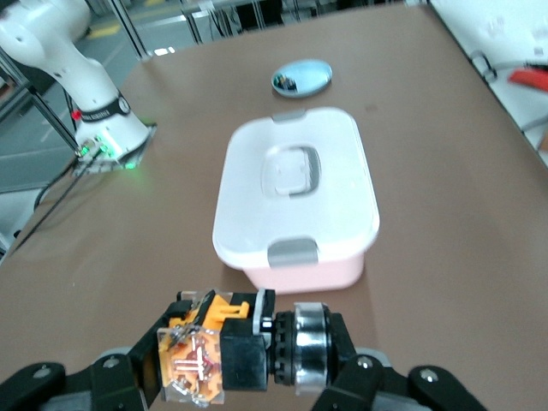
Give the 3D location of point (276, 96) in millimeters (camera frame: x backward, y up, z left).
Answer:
(-1004, 335, 0)

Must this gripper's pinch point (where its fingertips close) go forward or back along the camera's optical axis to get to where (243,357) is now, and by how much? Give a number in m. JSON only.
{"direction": "back", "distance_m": 0.041}

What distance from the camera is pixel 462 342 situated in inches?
18.19

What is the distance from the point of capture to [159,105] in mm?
1119

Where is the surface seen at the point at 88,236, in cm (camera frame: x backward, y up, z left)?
(-76.2, -6.9, 43.4)

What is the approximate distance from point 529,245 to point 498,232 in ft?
0.151

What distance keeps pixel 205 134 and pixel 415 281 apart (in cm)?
67.3

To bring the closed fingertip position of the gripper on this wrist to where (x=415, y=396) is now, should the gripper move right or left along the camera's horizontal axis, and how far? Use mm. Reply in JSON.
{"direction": "right", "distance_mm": 53}

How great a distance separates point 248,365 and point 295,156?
0.458 m

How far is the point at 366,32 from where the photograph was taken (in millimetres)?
1164

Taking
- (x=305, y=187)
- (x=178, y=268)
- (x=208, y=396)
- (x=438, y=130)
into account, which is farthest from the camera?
(x=438, y=130)

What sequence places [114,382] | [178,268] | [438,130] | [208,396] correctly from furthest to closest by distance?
1. [438,130]
2. [178,268]
3. [208,396]
4. [114,382]

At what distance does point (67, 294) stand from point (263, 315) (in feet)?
2.257

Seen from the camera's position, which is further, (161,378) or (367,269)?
(367,269)

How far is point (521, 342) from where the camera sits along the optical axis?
1.466ft

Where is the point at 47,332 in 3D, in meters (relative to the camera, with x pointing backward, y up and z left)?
(-0.614, -0.235, 0.428)

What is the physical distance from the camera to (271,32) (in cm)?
134.0

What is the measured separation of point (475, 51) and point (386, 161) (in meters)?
0.521

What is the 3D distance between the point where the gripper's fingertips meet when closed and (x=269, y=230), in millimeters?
301

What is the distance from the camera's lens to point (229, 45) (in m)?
1.333

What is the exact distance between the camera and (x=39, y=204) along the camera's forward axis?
0.884 metres

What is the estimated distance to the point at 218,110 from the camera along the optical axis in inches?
40.07

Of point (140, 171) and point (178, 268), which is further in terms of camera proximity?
point (140, 171)

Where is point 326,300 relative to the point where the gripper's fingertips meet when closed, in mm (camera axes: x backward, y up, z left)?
(-380, -93, -94)

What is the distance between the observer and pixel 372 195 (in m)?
0.466

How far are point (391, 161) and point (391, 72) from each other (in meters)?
0.388

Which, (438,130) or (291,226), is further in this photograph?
(438,130)
